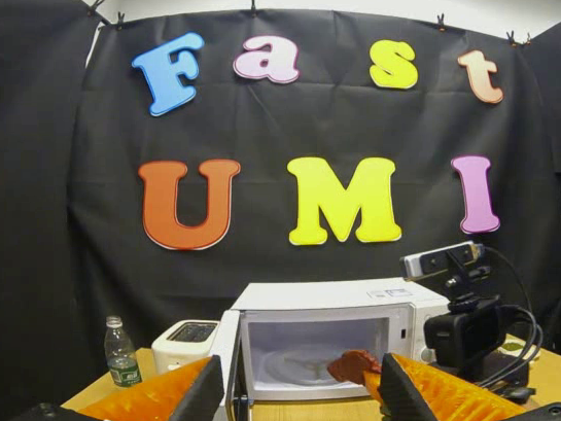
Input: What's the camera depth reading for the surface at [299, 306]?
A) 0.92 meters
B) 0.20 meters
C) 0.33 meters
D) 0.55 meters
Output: D
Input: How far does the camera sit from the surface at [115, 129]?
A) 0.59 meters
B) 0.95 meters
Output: B
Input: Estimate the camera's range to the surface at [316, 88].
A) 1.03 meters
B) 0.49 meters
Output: A
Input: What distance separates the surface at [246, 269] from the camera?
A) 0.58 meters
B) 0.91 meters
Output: B
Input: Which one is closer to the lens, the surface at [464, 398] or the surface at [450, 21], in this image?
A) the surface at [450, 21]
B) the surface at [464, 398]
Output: B
